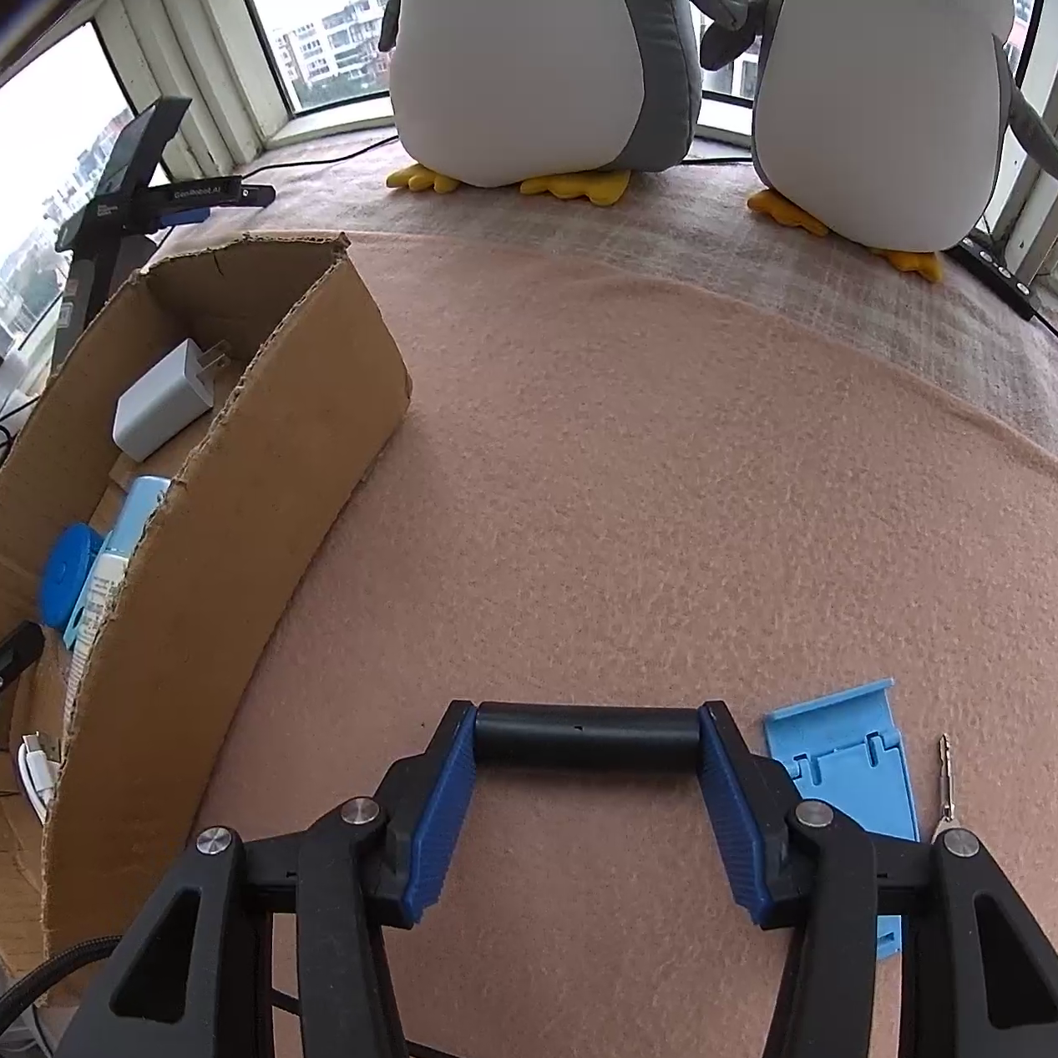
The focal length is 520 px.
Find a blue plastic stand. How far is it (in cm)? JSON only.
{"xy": [847, 767], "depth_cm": 11.2}
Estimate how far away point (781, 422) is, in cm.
15.4
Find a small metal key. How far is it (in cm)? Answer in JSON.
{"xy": [944, 781], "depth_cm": 11.0}
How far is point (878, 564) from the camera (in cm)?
13.5
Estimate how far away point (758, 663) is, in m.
0.13
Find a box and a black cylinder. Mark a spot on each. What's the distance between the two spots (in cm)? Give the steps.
Box: pixel (248, 518), depth ≈ 10.7 cm
Black cylinder: pixel (587, 736), depth ≈ 11.0 cm
Gap across the image ≈ 9.7 cm
Depth gap = 11.0 − 10.7 = 0.3 cm
Total distance = √(gap across the image² + depth gap²) = √(9.7² + 0.3²) = 9.7 cm
